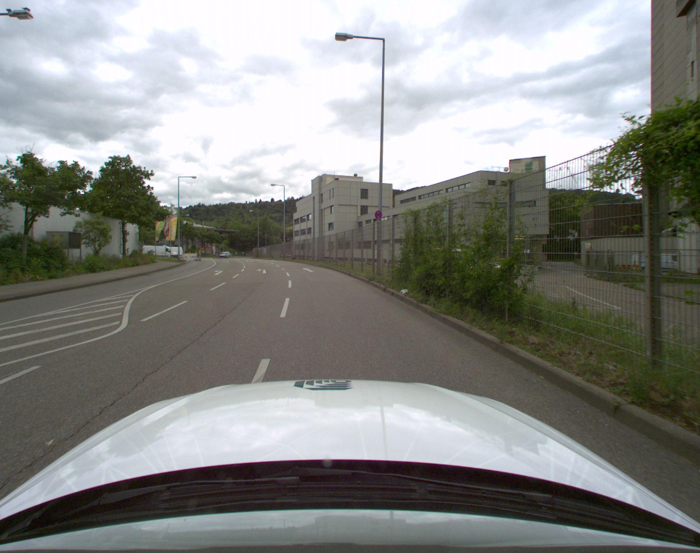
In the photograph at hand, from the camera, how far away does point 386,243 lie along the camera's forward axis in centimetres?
1471

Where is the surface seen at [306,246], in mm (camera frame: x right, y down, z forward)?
(-5136, -3439, 39769)

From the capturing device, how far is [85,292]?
1393cm

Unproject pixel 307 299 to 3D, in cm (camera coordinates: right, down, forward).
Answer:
(-135, 67, 1076)

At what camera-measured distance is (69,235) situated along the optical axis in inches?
857

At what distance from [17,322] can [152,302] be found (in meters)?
3.27

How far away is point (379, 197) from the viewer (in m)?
74.9

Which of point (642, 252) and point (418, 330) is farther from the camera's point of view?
point (418, 330)

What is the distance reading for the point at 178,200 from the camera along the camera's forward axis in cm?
4409

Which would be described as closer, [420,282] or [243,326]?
[243,326]

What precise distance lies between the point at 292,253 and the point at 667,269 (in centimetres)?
4551

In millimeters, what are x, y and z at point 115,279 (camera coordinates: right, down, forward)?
(-13512, 178, 18990)

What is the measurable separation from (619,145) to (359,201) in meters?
71.0

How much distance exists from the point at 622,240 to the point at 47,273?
78.3ft

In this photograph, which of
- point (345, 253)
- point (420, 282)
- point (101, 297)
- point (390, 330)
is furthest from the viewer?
point (345, 253)

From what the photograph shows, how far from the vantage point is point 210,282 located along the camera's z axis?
17307mm

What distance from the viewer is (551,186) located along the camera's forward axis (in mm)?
5115

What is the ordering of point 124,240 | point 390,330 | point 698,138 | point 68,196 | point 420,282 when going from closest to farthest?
point 698,138, point 390,330, point 420,282, point 68,196, point 124,240

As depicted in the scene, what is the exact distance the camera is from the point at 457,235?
8.10m

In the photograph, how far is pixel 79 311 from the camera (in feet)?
29.1

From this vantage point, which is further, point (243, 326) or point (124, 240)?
point (124, 240)

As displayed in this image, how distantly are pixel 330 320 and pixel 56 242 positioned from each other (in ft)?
70.1

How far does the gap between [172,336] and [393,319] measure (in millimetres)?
4388
